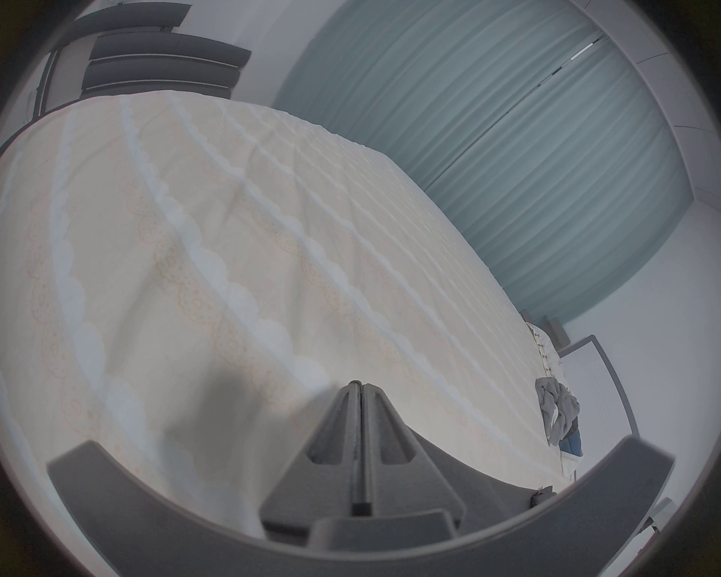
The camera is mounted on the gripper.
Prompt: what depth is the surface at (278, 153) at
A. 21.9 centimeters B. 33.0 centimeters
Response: A. 21.9 centimeters

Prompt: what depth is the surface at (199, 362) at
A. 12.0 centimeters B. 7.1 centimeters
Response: B. 7.1 centimeters

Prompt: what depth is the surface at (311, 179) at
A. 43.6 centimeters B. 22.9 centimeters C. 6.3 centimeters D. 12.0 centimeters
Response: B. 22.9 centimeters

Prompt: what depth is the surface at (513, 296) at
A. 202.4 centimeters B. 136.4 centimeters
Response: B. 136.4 centimeters

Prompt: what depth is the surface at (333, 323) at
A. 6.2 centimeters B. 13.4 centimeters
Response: B. 13.4 centimeters

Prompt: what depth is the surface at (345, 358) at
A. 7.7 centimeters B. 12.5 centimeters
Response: B. 12.5 centimeters

